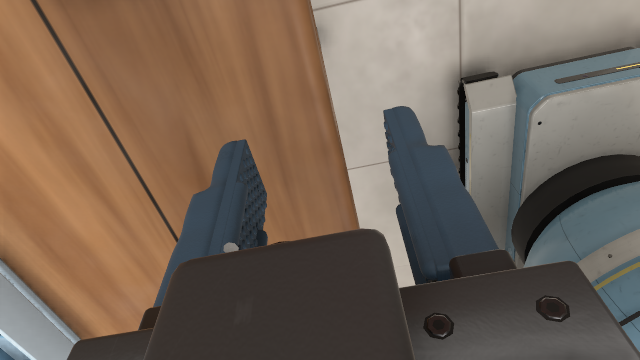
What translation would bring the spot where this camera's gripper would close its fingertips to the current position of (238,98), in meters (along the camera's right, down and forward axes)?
(-0.040, -0.030, 0.038)

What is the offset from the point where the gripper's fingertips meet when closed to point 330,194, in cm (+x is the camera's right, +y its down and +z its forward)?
(0.6, 1.8, 7.5)

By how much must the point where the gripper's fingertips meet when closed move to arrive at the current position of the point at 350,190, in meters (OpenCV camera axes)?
(0.019, 0.016, 0.098)

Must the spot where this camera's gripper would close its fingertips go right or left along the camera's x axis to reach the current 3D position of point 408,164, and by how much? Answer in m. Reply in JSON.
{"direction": "right", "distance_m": 0.025}

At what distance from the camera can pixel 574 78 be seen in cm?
86.2

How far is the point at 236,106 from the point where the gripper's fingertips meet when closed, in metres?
0.064

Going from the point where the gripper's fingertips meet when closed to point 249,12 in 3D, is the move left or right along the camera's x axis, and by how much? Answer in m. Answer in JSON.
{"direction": "left", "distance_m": 0.031}

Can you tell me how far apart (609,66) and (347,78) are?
1.871 ft

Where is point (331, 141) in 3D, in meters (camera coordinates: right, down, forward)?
(0.006, -0.020, 0.214)

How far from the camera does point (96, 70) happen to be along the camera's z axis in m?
0.186

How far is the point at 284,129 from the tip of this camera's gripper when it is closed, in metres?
0.055

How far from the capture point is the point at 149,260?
26.0cm

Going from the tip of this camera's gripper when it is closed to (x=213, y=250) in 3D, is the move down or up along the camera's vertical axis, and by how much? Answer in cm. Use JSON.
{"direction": "down", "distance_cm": 2.8}

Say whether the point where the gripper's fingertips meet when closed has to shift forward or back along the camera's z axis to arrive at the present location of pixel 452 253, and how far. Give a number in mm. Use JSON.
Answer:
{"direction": "back", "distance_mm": 70}

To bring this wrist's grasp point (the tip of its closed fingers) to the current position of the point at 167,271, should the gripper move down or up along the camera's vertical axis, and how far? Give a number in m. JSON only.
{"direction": "down", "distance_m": 0.033}

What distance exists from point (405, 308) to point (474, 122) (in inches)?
37.24

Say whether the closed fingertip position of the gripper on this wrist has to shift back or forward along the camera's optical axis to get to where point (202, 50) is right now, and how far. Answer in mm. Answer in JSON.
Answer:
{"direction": "forward", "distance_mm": 24}

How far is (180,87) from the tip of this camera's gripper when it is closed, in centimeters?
8.2

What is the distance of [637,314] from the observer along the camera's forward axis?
627mm
